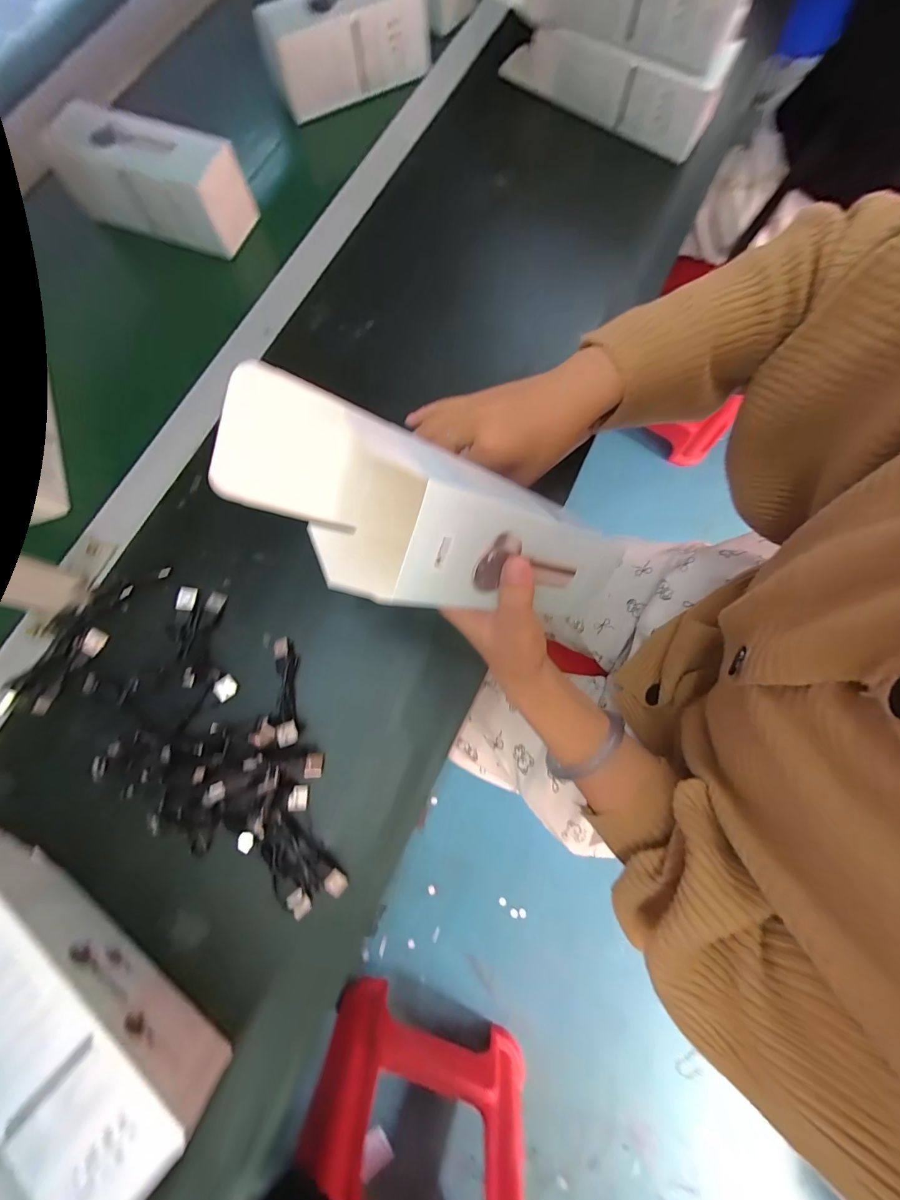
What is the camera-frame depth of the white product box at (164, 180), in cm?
37.6
